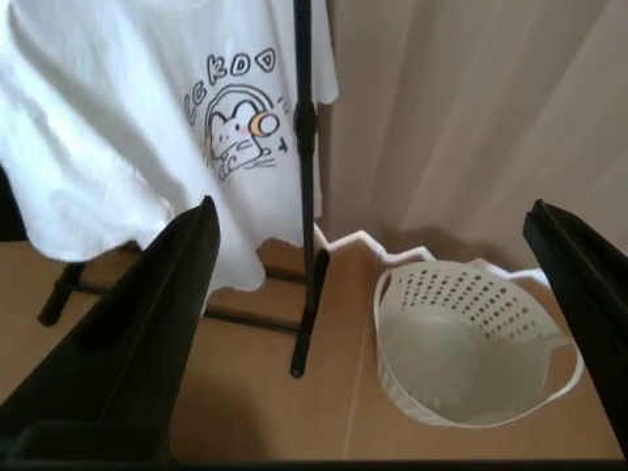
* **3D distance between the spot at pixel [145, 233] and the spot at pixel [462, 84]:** 60cm.
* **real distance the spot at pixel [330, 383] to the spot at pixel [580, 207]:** 80cm.
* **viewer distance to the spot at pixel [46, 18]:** 39cm.
